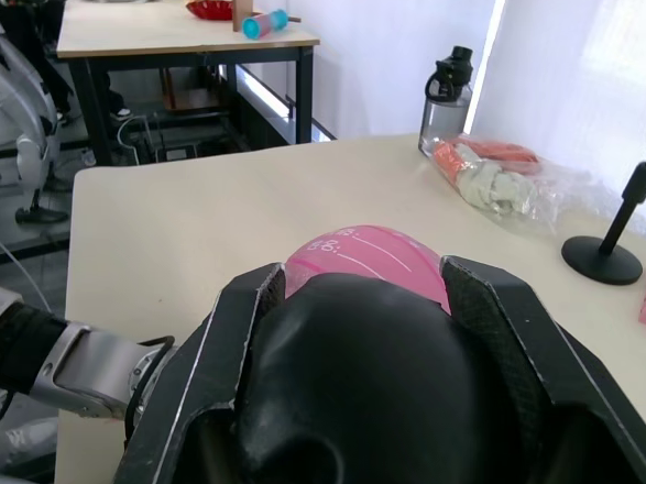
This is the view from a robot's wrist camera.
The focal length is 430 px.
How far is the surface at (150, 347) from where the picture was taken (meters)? Approx. 0.334 m
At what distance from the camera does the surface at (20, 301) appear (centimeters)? Approx. 32.4 cm
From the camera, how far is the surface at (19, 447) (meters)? Approx. 0.976 m
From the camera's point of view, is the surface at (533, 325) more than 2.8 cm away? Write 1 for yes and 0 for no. 1
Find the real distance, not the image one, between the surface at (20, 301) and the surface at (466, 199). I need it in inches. Approx. 24.6 in
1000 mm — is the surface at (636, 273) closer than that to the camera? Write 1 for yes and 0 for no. 1
